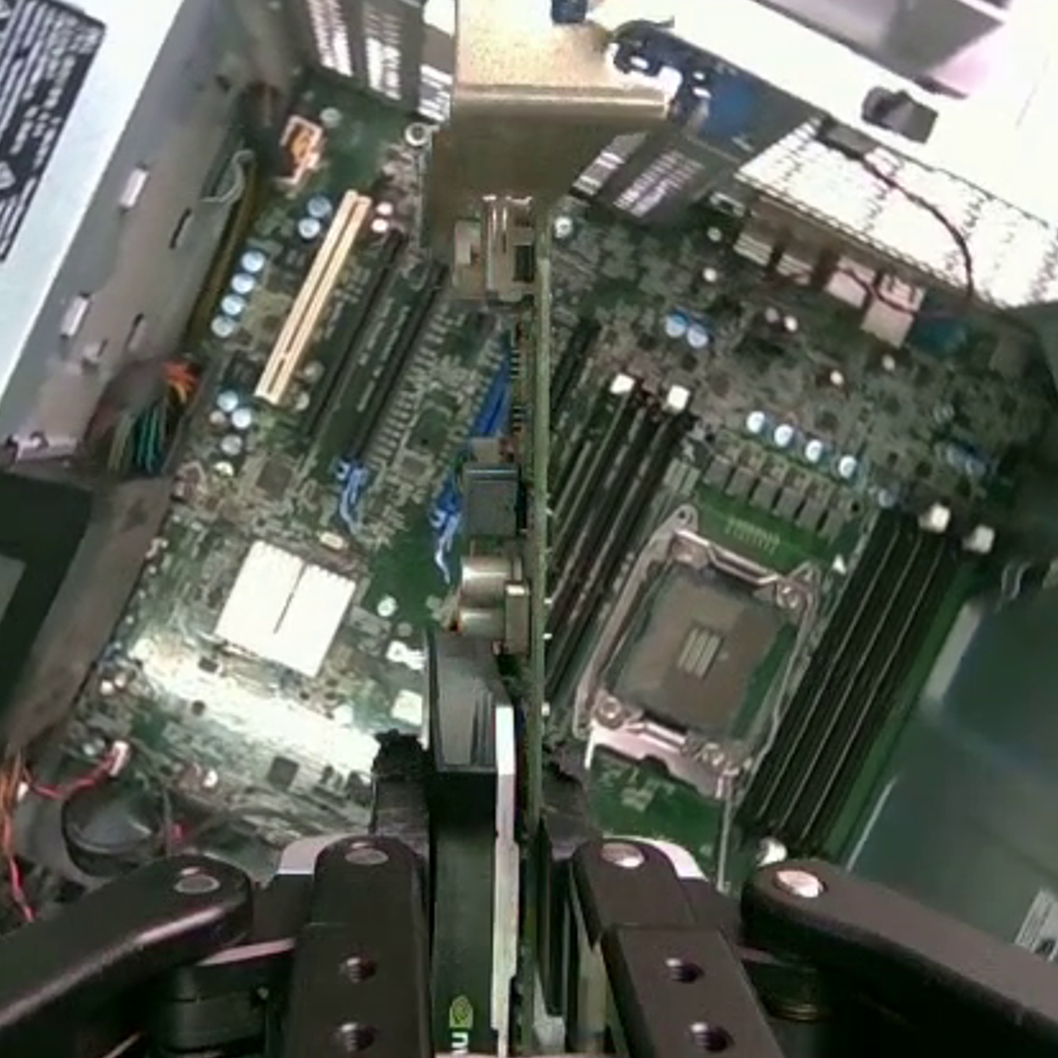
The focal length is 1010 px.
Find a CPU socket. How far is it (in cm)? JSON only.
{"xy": [704, 637], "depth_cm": 40.2}
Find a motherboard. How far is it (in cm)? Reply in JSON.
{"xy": [750, 402], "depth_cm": 40.0}
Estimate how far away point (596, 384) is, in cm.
39.8
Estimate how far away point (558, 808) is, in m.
0.127
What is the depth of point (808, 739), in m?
0.403
